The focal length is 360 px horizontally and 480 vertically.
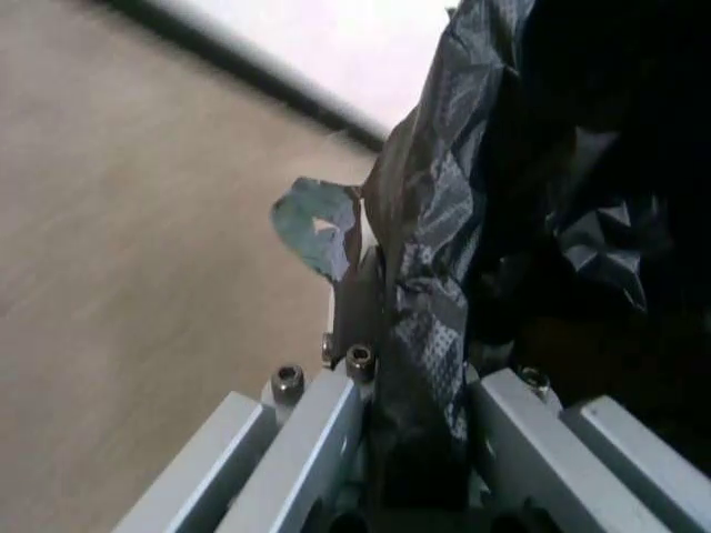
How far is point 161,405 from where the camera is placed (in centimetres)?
35.9

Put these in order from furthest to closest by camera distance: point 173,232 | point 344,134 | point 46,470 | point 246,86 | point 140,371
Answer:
point 344,134
point 246,86
point 173,232
point 140,371
point 46,470

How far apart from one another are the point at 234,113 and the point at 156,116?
120 mm

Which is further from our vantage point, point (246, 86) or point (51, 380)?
point (246, 86)

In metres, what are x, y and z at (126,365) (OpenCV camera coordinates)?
(-0.221, 0.071, 0.348)

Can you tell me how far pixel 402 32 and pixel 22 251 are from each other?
1.665 ft

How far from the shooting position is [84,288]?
343mm

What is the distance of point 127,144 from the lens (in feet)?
1.35

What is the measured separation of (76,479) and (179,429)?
8.7cm

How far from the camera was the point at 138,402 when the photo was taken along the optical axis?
34.6 centimetres

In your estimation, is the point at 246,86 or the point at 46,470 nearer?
the point at 46,470

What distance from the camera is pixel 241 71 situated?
1.760 ft

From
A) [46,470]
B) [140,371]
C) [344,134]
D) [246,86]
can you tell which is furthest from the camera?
[344,134]

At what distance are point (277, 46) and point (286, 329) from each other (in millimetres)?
306

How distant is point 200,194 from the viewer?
46.2 centimetres

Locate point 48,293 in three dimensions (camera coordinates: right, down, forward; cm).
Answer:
(-27.5, 1.7, 32.1)

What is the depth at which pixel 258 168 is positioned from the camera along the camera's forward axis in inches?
21.37

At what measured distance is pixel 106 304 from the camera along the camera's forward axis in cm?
35.1

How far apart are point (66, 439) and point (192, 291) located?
0.517 feet

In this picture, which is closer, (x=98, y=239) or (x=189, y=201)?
(x=98, y=239)

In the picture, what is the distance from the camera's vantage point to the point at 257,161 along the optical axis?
54.6 cm

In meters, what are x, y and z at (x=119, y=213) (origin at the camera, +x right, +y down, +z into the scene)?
(-0.252, -0.045, 0.385)

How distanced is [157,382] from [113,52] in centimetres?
30.5
